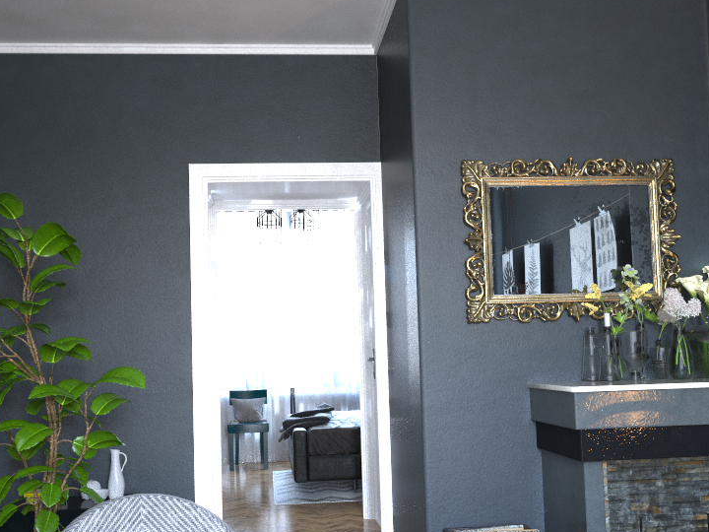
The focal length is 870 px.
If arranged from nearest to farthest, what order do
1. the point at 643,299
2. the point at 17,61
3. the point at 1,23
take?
the point at 643,299
the point at 1,23
the point at 17,61

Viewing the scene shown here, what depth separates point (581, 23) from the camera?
4304 mm

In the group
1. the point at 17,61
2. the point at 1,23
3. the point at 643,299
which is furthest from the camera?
the point at 17,61

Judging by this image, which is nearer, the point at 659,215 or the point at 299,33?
the point at 659,215

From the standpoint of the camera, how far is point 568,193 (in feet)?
13.7

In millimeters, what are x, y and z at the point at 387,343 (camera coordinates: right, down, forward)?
(194, 455, 5124)

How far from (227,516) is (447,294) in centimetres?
302

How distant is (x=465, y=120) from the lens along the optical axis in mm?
4192

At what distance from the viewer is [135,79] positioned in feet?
17.1

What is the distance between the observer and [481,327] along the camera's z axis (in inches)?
161

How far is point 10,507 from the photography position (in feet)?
12.5

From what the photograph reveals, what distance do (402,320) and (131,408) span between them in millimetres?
1682

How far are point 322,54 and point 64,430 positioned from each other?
2.68m

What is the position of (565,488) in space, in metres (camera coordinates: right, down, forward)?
(0.91, 0.96, 3.73)

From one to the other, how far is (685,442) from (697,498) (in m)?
0.70

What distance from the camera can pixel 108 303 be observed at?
16.6 feet

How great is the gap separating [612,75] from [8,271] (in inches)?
136

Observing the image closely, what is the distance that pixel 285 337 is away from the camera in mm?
9648

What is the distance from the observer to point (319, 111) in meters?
5.29

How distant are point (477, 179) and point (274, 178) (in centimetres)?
150

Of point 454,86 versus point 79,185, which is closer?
point 454,86

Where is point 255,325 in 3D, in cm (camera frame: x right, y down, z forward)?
(-110, 66, 964)

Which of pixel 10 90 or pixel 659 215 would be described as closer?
pixel 659 215
